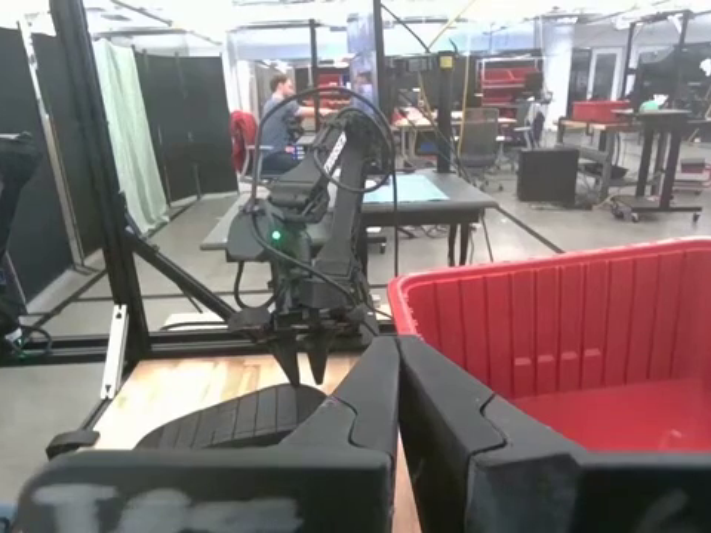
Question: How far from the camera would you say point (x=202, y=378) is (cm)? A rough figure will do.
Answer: Approximately 77 cm.

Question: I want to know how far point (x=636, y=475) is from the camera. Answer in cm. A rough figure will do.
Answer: It's about 4 cm away.

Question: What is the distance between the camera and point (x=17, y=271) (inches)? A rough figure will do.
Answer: Depth: 120 in.

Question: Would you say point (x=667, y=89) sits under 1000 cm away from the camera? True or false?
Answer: true

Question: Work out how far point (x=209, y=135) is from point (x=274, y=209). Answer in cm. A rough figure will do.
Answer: I get 492 cm.

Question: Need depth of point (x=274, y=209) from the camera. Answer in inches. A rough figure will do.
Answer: About 24 in.

